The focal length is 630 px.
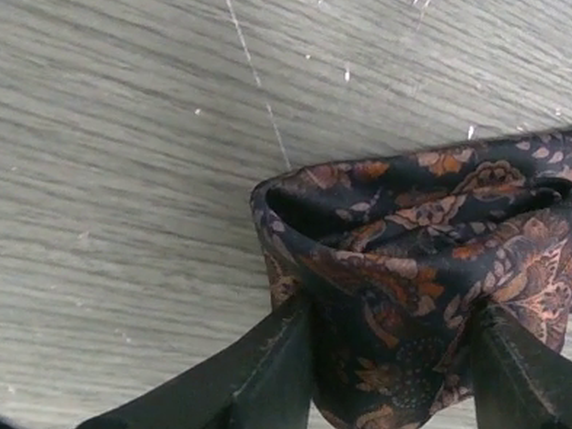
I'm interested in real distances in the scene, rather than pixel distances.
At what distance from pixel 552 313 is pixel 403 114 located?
59 millimetres

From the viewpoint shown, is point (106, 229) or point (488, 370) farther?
point (106, 229)

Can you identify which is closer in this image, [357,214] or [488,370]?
[488,370]

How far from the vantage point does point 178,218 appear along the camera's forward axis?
144 millimetres

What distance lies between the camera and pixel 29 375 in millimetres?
151

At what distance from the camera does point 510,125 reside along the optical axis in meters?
0.151

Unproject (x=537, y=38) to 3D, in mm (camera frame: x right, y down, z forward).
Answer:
(60, -43, 144)

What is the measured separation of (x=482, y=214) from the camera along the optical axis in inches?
5.68

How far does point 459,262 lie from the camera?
0.120m

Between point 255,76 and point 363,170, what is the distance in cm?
3.1

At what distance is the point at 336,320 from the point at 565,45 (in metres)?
0.088

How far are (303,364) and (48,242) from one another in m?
0.059

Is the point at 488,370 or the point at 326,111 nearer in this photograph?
the point at 488,370

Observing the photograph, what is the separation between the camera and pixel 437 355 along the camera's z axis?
12.7 cm

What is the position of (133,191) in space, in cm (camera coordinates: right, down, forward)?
(-3.1, -0.5, 14.0)

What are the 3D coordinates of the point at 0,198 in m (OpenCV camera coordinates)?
(-0.055, -0.003, 0.136)

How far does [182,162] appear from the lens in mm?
140

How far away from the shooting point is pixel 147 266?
14.7 cm

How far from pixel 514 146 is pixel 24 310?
0.117 metres

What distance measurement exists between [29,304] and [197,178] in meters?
0.044

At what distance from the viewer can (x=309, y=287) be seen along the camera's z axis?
129mm
